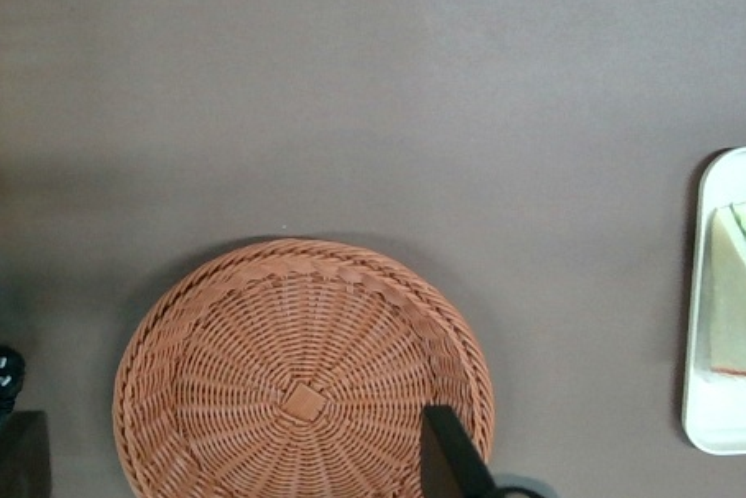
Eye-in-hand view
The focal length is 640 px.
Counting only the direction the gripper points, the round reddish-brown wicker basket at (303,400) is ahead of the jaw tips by 346 mm.
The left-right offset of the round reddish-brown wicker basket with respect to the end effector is 1 mm right.
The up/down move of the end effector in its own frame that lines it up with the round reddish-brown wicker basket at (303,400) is 172 mm down.
